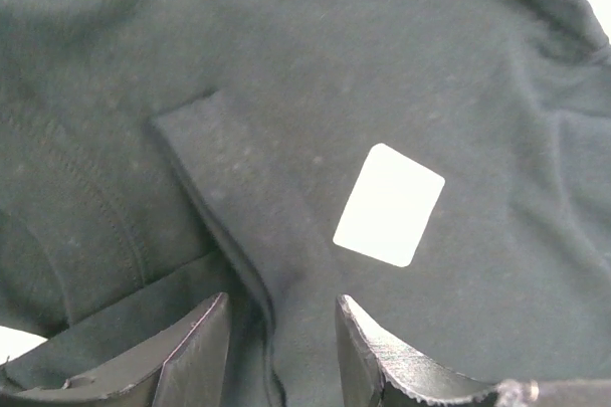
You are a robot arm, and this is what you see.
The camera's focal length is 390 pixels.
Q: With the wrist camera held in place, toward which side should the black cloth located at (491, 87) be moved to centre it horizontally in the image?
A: left
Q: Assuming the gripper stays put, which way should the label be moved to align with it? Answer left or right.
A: left
